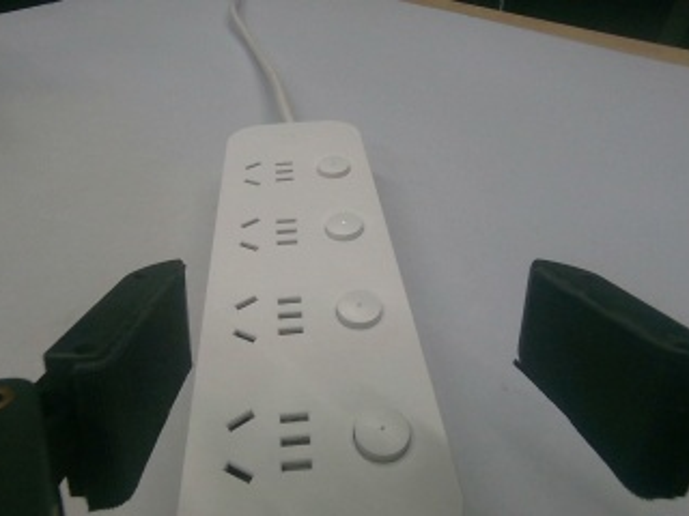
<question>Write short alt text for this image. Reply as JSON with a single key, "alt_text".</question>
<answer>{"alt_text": "White power strip with four round buttons on a pale surface, between two dark gripper jaws"}</answer>
<question>Say whether pixel (390,39) is located less than 20 centimetres from the camera that shot this.</question>
<answer>No</answer>
<question>Compute the norm of the vector from the strip at (311,323) to pixel (470,192).</question>
<answer>14.2 centimetres</answer>
<question>Is the distance from the camera to pixel (522,93) smaller than the distance from the camera to the strip at (311,323)?</question>
<answer>No</answer>
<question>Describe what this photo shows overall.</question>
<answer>A white power strip with rows of sockets and a round button beside each row lies on a pale, flat surface. Its cord runs away toward the top of the photo. Two dark gripper jaws reach in from the left and right, with the strip between them.</answer>
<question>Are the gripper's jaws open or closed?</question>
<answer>Open</answer>
<question>What's the distance to pixel (272,95) from the camera position?</question>
<answer>33.8 centimetres</answer>
